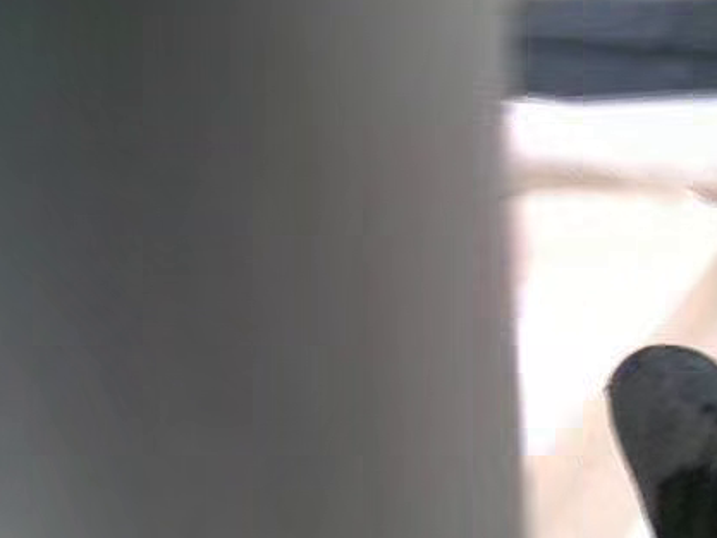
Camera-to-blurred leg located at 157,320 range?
0.041 m
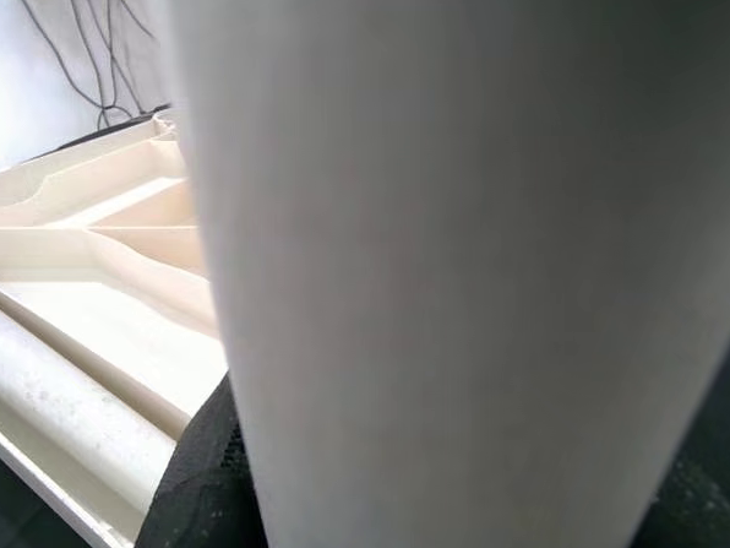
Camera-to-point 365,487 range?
0.061 m
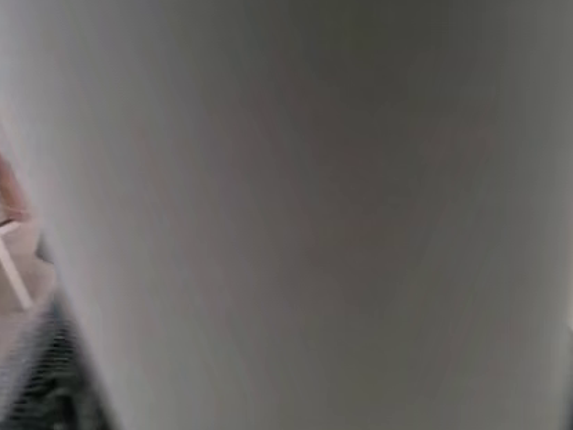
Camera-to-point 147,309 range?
0.054 m
